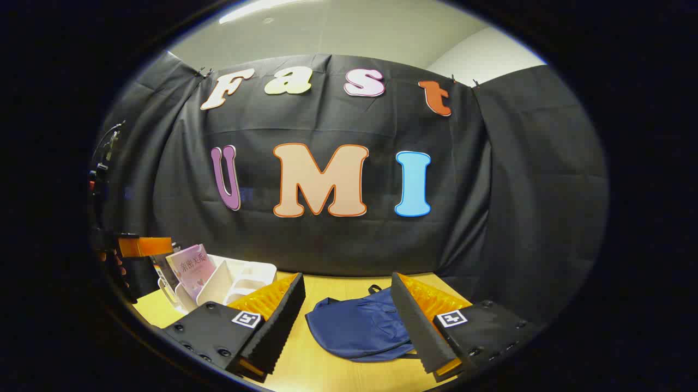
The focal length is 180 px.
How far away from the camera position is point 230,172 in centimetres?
56.5

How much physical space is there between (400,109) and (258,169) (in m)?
0.682

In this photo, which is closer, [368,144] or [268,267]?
[268,267]

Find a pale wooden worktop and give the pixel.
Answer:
(327, 375)

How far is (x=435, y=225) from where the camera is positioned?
74.6 cm

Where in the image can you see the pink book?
(192, 268)

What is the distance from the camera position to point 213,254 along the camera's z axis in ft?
1.972

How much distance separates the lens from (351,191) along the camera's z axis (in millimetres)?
683

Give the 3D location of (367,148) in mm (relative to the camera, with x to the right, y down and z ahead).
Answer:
(68, -236, 668)

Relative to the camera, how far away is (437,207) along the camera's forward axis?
0.741 meters

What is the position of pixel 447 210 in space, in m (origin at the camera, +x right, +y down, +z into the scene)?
(0.467, 0.055, 0.749)

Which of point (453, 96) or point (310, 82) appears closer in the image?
point (310, 82)

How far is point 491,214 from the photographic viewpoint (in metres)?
0.767

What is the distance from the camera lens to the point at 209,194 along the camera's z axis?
578mm

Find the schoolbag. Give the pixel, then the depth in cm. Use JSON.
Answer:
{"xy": [359, 326], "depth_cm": 33.5}

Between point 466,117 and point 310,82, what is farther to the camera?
point 466,117

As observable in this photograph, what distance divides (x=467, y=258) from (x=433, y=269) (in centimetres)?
23.0

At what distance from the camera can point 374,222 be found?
713 millimetres

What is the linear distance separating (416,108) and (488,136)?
0.530m

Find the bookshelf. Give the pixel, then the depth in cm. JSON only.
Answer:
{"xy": [240, 275], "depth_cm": 35.7}

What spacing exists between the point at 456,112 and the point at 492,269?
1.024 metres
